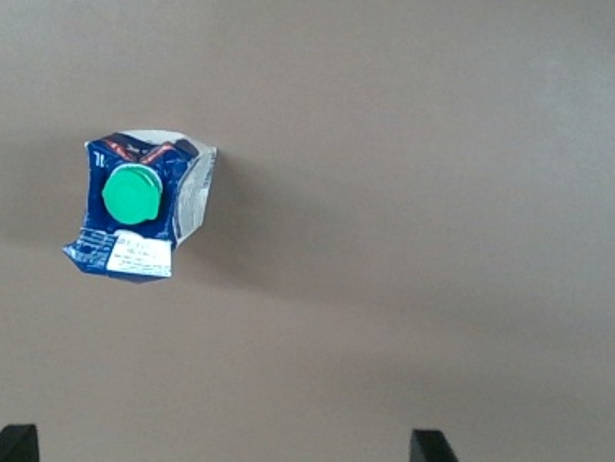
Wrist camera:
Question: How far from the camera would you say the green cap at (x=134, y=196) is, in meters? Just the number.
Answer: 0.359

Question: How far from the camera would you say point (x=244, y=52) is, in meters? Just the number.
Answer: 0.528

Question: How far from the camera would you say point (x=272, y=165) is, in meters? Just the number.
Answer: 0.549

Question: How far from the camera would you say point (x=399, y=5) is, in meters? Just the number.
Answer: 0.531

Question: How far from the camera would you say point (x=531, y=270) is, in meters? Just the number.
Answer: 0.586

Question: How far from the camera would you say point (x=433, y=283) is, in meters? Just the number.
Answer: 0.581

